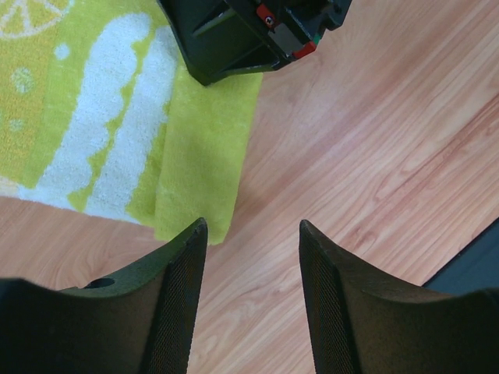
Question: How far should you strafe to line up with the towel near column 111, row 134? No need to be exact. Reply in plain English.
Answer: Compared with the fingertips, the towel sits off to the side by 8 cm to the left.

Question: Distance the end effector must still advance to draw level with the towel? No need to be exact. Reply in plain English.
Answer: The approach depth from the fingertips to the towel is about 5 cm.

